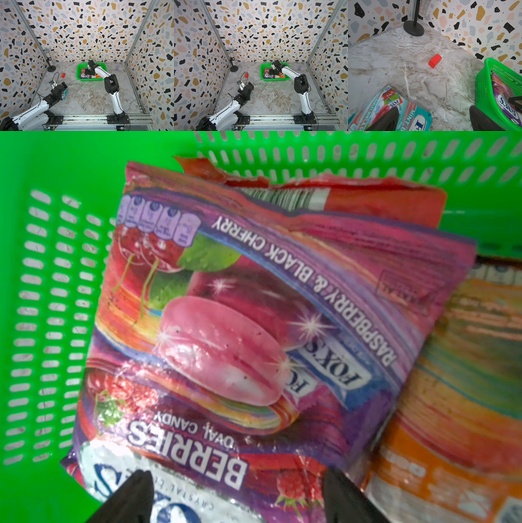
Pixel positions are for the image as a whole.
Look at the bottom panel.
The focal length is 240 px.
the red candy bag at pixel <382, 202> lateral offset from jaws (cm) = right 5
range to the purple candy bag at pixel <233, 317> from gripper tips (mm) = 61
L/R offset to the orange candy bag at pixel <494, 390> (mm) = right 77
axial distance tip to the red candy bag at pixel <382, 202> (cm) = 4
